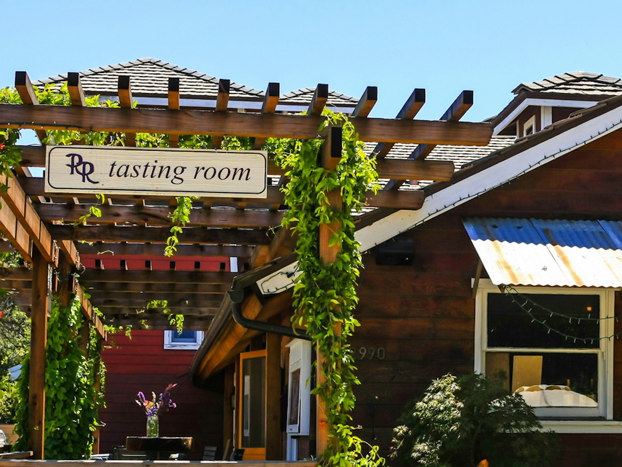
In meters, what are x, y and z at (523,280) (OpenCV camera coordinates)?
(1.62, 0.36, 8.37)

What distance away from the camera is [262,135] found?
23.0 ft

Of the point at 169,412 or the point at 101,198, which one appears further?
the point at 169,412

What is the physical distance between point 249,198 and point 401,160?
1095mm

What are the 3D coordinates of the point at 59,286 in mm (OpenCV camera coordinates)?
(-2477, 531, 11314)

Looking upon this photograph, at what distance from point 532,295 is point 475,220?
2.73 feet

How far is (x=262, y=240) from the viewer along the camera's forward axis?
394 inches

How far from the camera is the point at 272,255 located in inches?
386

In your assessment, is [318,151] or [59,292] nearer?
[318,151]

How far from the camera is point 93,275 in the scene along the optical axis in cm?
1241

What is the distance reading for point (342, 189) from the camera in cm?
703

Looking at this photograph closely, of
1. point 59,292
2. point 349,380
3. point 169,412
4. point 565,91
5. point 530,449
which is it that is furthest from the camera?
point 169,412

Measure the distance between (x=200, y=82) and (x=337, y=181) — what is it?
490 inches

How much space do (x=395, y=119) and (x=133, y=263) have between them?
14.4 metres

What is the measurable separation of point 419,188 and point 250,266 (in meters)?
3.19

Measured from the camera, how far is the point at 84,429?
1239cm

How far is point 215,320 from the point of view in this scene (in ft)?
43.3

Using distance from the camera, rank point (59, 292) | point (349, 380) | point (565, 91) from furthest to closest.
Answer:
point (565, 91) > point (59, 292) > point (349, 380)

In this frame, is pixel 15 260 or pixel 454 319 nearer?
pixel 454 319

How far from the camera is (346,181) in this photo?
702 centimetres

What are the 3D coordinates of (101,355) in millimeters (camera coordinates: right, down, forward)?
(-3232, 1907, 17586)

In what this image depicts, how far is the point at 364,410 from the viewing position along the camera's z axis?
30.0 ft

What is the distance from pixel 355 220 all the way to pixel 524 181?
1796 mm
